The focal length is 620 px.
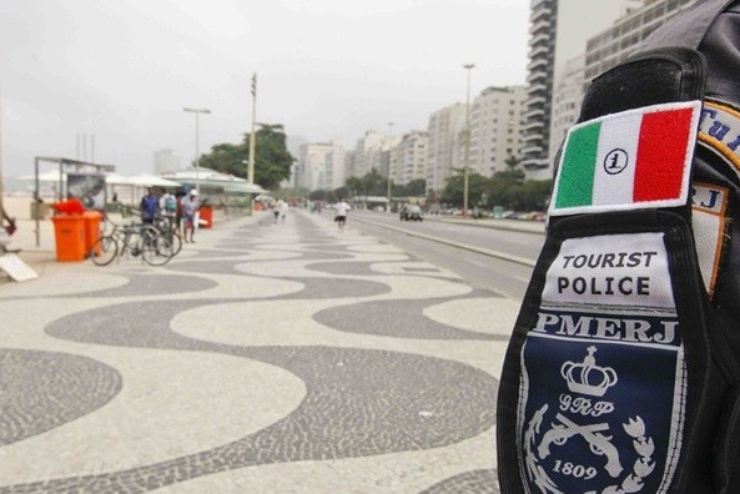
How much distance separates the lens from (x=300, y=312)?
7243mm

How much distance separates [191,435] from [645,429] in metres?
3.17

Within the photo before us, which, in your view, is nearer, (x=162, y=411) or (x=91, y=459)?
(x=91, y=459)

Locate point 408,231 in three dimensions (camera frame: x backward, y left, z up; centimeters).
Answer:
(-2974, -185, 73)

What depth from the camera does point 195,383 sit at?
4.30m

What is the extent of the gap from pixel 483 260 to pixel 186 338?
11.1 metres

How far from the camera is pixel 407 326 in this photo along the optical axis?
21.6ft

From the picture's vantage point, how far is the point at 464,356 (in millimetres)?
5301

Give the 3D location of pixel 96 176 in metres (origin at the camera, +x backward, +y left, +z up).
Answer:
(-17.08, 7.39, 1.90)

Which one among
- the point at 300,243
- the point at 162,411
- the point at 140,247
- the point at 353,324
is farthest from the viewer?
the point at 300,243

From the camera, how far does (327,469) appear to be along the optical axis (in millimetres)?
2933

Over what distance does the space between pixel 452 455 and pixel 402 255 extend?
42.9ft

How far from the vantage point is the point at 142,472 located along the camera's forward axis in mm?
2853

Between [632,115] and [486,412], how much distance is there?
11.5 ft

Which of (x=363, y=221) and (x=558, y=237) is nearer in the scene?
(x=558, y=237)

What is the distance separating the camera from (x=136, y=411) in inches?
146

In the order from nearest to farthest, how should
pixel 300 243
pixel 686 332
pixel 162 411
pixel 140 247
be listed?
pixel 686 332
pixel 162 411
pixel 140 247
pixel 300 243

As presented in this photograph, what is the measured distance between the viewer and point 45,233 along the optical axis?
20746 millimetres

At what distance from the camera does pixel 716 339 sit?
505 millimetres

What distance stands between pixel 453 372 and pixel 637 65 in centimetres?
435

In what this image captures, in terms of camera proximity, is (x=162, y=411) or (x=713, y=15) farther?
(x=162, y=411)

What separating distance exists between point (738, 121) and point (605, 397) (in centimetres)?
26

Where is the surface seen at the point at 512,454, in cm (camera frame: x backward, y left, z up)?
(-58, -13, -20)
